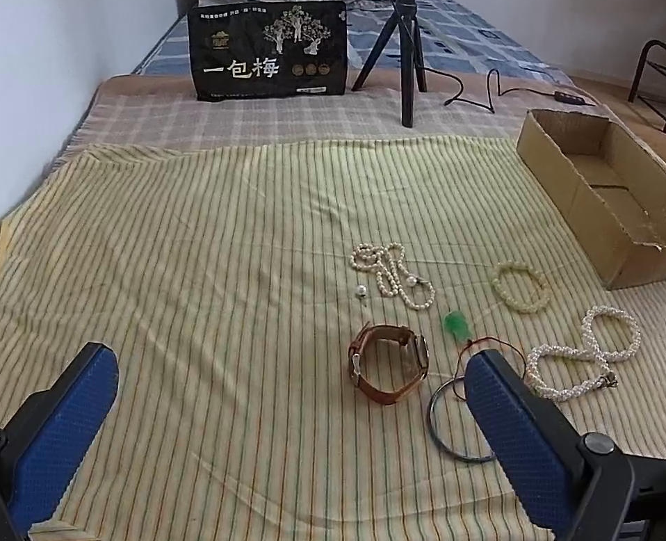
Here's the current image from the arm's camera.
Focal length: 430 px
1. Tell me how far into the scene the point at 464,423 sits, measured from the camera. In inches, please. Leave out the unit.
11.0
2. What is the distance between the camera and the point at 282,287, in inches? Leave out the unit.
13.9
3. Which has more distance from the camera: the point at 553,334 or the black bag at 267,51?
black bag at 267,51
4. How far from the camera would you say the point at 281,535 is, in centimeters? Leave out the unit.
21.9
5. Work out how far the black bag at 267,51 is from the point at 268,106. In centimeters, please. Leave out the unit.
8.4
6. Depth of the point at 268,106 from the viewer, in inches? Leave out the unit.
23.0
